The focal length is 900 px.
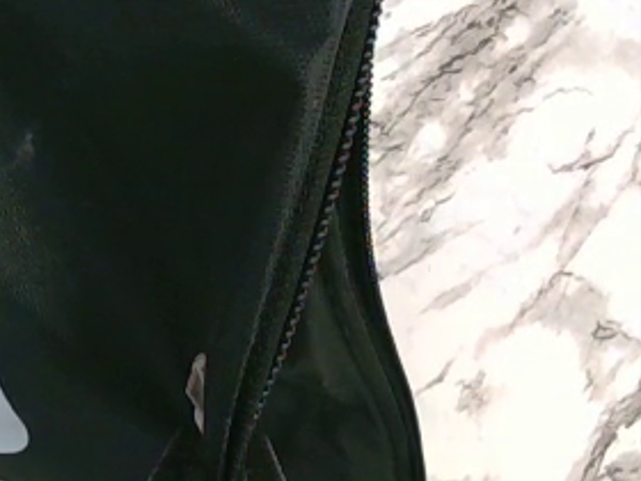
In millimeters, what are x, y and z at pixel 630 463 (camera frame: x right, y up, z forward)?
(130, -94, 376)

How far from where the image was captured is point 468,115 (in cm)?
28.3

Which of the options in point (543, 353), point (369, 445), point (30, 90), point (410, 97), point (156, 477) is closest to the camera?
point (156, 477)

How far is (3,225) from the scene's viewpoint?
0.199 m

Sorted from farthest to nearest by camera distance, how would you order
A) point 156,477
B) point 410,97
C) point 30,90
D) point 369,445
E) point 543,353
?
point 543,353 → point 369,445 → point 410,97 → point 30,90 → point 156,477

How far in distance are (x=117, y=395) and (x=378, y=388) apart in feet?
0.345

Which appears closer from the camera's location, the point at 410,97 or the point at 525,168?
the point at 410,97

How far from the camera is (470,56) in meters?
0.277

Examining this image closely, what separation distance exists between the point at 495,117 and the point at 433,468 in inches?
4.94

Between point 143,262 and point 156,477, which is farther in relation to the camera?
point 143,262

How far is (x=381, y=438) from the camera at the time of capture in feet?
0.988

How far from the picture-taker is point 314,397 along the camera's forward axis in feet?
0.900

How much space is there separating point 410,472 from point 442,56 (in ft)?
0.470

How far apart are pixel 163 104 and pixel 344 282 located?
0.333 feet

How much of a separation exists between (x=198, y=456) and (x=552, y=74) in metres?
0.208

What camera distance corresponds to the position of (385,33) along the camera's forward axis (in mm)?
261

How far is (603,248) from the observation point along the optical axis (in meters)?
0.329

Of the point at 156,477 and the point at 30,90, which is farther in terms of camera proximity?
the point at 30,90

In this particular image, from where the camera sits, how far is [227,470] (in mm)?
119

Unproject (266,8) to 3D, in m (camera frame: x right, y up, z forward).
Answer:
(-0.010, 0.043, 0.173)

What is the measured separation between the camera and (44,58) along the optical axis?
7.36 inches

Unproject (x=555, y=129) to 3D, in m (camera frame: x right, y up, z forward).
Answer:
(0.076, 0.035, 0.302)

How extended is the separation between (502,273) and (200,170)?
15.0cm
